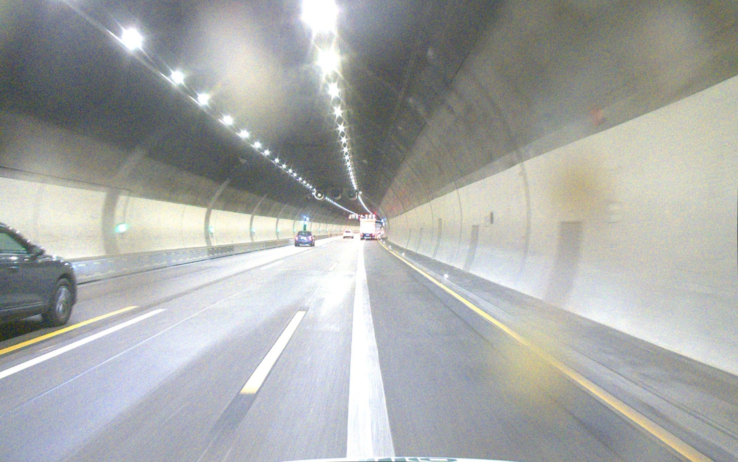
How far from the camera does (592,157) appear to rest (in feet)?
35.5

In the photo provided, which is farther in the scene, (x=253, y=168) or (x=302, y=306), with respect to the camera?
(x=253, y=168)

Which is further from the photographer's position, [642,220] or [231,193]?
[231,193]

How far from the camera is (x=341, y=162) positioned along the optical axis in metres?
60.9

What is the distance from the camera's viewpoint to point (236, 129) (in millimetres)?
38928

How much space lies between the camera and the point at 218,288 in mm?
16055

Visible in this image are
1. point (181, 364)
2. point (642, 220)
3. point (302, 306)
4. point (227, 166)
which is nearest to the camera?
point (181, 364)

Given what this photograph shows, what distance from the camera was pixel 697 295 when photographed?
7434mm

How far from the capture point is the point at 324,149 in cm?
5254

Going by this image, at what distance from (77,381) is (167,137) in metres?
28.4

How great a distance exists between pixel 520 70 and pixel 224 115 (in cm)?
2505

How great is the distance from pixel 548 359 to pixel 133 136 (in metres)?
26.1

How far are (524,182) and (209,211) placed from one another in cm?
4006

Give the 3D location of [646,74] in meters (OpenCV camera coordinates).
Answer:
(3.62, -1.94, 8.28)

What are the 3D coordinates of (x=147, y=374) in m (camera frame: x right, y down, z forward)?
(-2.36, 1.45, 6.42)

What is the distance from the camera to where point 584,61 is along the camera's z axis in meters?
9.80

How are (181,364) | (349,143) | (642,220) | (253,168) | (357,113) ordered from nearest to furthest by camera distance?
(181,364)
(642,220)
(357,113)
(349,143)
(253,168)

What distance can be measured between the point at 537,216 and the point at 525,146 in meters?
1.57

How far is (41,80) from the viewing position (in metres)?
19.8

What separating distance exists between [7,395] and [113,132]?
2383cm

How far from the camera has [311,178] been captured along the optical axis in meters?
79.5

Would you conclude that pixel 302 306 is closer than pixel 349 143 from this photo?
Yes

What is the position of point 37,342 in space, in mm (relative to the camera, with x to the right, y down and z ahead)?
(-4425, 1439, 8134)
